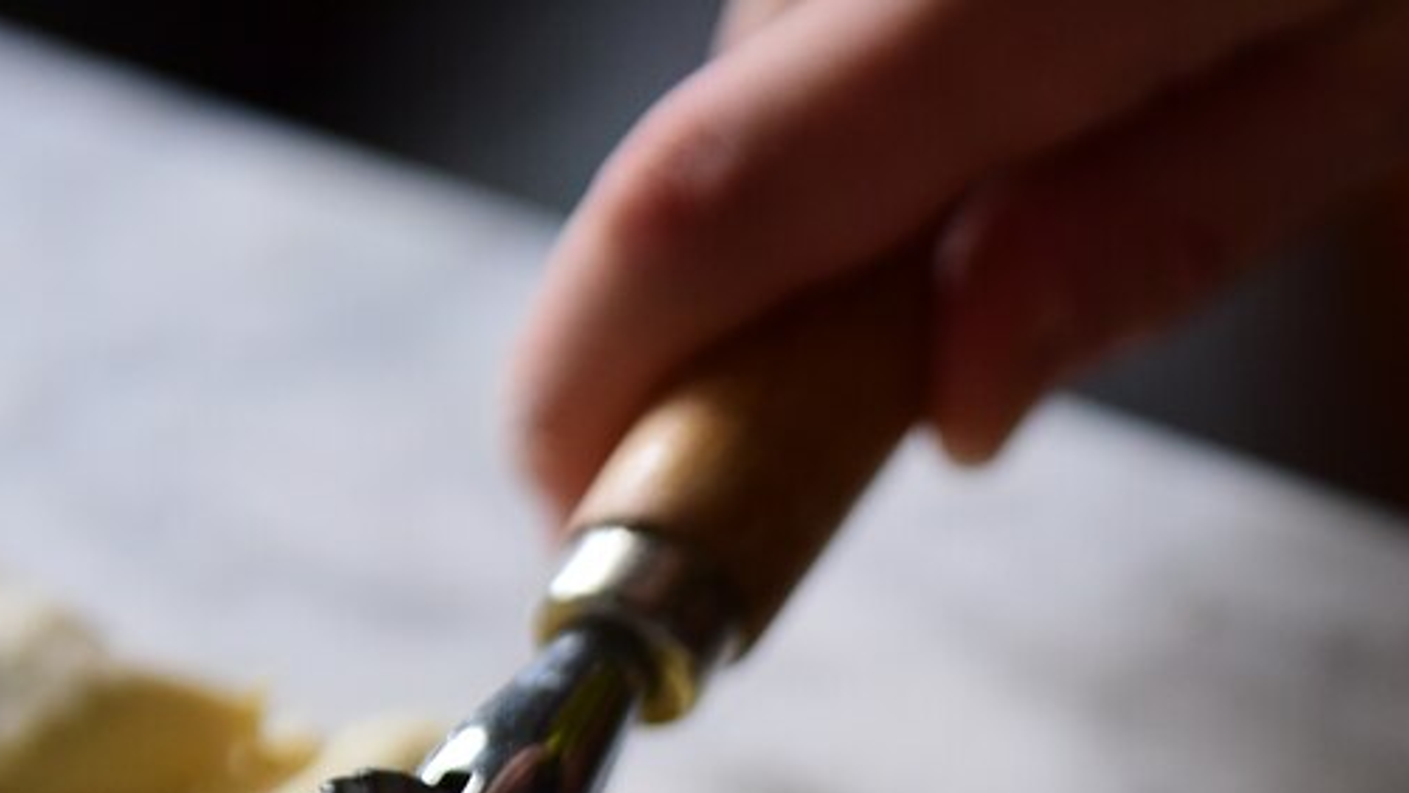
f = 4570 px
1. Verify: the pastry wheel cutter at pixel (552, 735) has smaller depth from the camera than the spot at (1213, 532).
[a] No
[b] Yes
[b]
2. Depth reading at the wooden handle at pixel (777, 434)?
[a] 77.2 centimeters
[b] 43.5 centimeters
[b]
3. Tell me how far into the scene the spot at (1075, 760) sits, measured from the camera.
[a] 95.9 centimeters
[b] 49.5 centimeters
[b]
4. How far away from the viewer does the spot at (648, 516) sit?
[a] 28.8 centimeters
[b] 42.0 centimeters
[b]
5. Let me know the depth of the spot at (57, 476).
[a] 54.4 centimeters
[b] 118.8 centimeters
[c] 80.4 centimeters
[d] 175.5 centimeters
[a]
6. How far does the wooden handle at pixel (777, 434) sit from the spot at (57, 476)?
[a] 49.2 centimeters
[b] 26.6 centimeters
[c] 14.3 centimeters
[d] 91.0 centimeters
[c]
